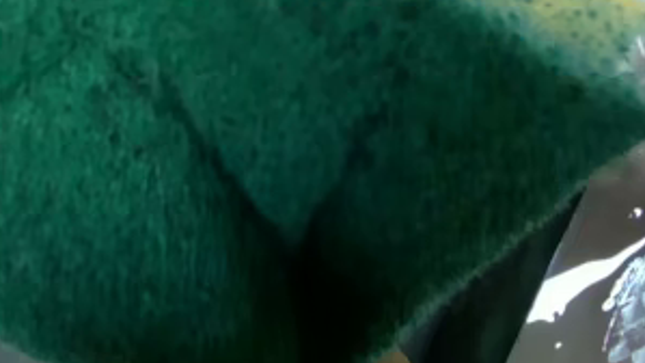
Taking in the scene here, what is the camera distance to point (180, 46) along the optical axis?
0.063 metres

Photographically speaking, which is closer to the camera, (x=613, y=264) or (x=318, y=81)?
(x=318, y=81)

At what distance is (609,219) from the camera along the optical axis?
30.8 cm

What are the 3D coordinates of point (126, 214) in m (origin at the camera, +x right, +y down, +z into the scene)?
(-0.019, 0.003, 0.068)

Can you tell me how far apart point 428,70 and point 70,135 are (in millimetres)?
34

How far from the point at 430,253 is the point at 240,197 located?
19 millimetres

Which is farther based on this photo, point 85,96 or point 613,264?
point 613,264

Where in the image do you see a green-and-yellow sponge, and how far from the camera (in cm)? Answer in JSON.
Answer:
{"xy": [214, 119], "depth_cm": 6.6}

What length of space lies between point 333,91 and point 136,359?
0.035m

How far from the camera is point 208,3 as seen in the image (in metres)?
0.061

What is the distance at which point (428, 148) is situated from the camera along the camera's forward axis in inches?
2.60

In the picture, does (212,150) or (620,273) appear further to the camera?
(620,273)

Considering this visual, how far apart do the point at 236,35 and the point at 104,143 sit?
0.054ft

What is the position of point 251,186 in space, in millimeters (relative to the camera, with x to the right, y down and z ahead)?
(-7, 0, 69)

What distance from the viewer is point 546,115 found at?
0.063 m

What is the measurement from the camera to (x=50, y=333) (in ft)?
0.243

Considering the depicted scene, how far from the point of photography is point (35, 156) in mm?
67

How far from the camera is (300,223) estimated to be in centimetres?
7.1
